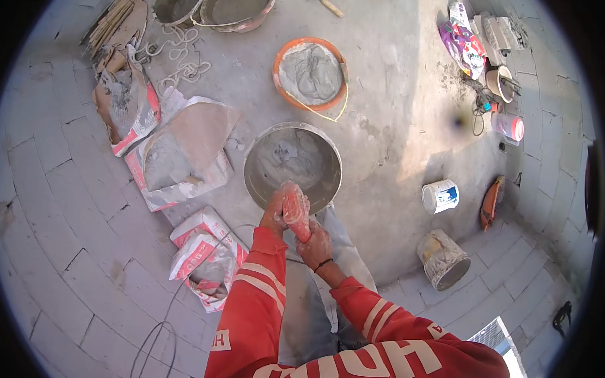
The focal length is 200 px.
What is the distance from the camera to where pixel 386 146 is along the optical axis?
96.2 cm

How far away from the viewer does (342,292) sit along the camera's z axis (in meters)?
0.401

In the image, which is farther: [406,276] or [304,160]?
[406,276]

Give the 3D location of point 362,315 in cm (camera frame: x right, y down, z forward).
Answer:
(13.0, 26.8, 35.0)

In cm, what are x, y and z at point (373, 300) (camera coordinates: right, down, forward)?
(15.7, 24.3, 37.1)

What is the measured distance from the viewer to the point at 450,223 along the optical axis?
1180mm

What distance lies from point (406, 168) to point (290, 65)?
81.6cm

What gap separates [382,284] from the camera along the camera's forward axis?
141.4 centimetres

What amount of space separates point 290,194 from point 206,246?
0.674 metres

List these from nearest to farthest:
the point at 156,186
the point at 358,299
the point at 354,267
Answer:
the point at 358,299, the point at 354,267, the point at 156,186

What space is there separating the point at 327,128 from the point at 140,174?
99.1 centimetres

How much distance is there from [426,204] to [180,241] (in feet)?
4.891

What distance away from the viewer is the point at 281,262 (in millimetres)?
412

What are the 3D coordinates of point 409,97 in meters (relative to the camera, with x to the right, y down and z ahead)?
(0.553, -0.468, 0.848)

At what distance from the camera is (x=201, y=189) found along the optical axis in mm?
885

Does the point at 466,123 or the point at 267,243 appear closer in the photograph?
the point at 267,243

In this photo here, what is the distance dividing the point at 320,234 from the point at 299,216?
73 mm

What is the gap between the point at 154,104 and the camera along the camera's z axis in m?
0.737

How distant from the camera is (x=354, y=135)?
929 mm

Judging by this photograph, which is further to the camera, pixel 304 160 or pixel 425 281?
pixel 425 281

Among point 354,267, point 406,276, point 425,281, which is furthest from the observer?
point 406,276

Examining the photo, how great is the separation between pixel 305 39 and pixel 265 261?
0.714m

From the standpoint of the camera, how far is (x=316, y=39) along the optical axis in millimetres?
570
